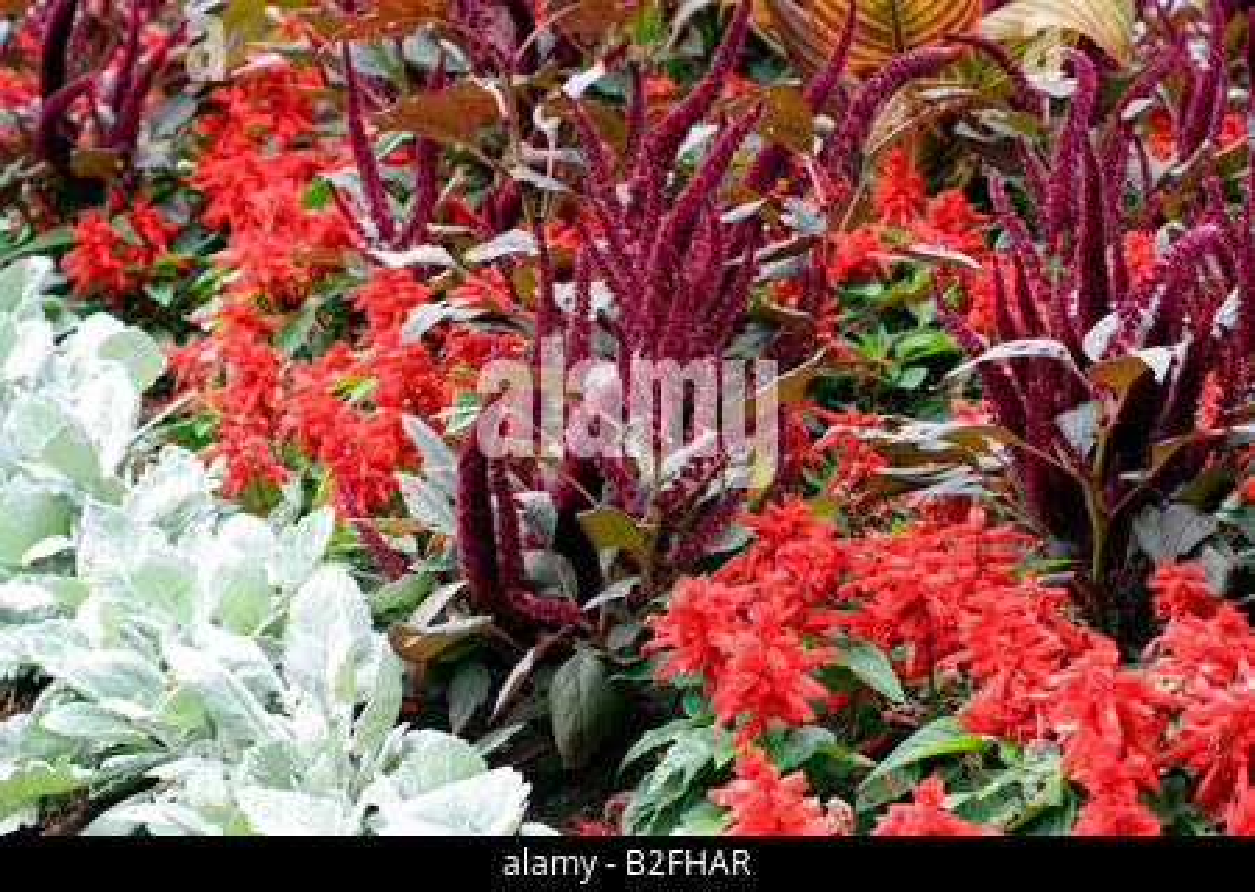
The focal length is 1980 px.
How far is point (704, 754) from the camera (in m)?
1.106
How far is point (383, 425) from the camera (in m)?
1.357
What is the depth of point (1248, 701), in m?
0.952
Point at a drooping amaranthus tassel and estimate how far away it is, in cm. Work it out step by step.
Position in the image: (478, 525)
Opposite edges: (486, 400), (486, 614)
Span in the image = 614 − 400 = 214 px
Actual span ≈ 13.0 cm
Distance from the camera = focal length × actual span / span in the image = 1980 × 13.0 / 214 = 120.3 cm
